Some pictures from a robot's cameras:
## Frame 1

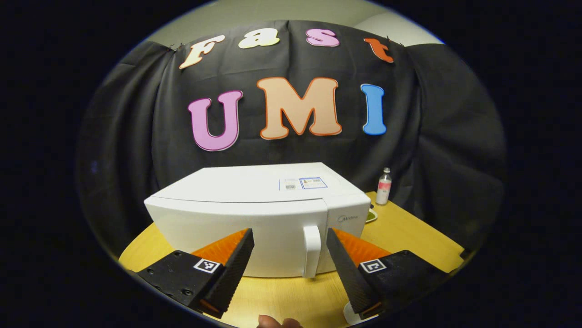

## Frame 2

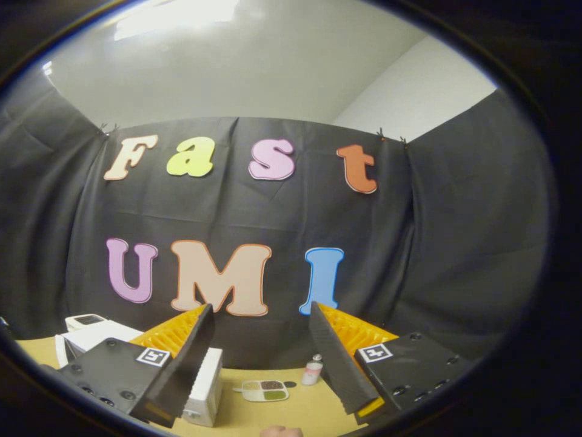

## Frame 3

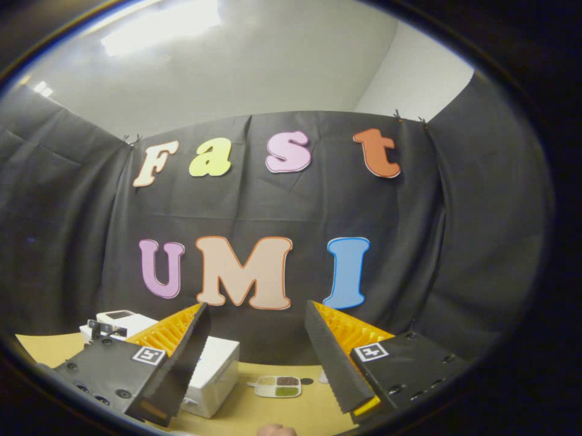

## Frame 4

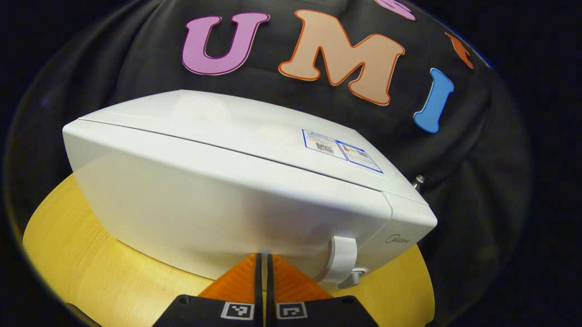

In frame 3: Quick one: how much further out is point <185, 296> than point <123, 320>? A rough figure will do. My estimate is 248 mm.
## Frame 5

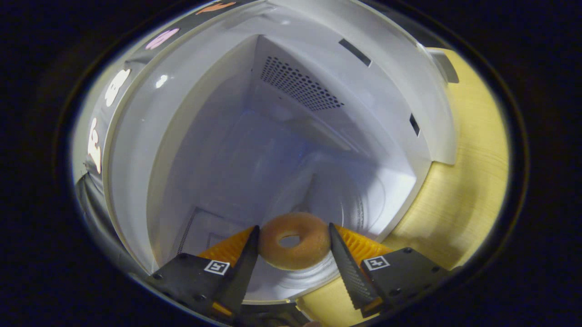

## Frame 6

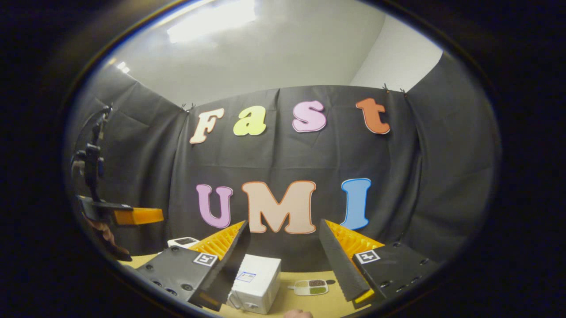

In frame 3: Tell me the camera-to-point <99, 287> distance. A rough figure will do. The camera is 617 mm from point <99, 287>.
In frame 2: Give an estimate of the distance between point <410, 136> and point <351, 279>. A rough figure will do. Somewhere around 954 mm.
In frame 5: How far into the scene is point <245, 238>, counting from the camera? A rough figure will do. The camera is 101 mm from point <245, 238>.
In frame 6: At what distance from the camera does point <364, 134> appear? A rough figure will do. 644 mm, roughly.
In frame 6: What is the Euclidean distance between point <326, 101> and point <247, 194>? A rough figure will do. About 740 mm apart.
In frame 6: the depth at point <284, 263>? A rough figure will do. Point <284, 263> sits about 579 mm away.
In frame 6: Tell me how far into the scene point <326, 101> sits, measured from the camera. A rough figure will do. Close to 732 mm.
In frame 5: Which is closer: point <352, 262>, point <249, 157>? That's point <352, 262>.
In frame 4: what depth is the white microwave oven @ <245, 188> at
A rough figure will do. Roughly 86 mm.
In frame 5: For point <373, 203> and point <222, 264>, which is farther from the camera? Point <373, 203> is the more distant one.
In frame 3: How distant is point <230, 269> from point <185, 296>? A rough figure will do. Roughly 253 mm in a straight line.
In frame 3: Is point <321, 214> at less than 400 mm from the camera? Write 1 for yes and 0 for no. 0
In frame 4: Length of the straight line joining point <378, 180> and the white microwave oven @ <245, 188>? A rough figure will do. Best guess: 111 mm.
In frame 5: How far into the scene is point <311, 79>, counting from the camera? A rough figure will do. 69 mm, roughly.
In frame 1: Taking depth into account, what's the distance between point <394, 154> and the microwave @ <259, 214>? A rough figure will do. Around 781 mm, point to point.
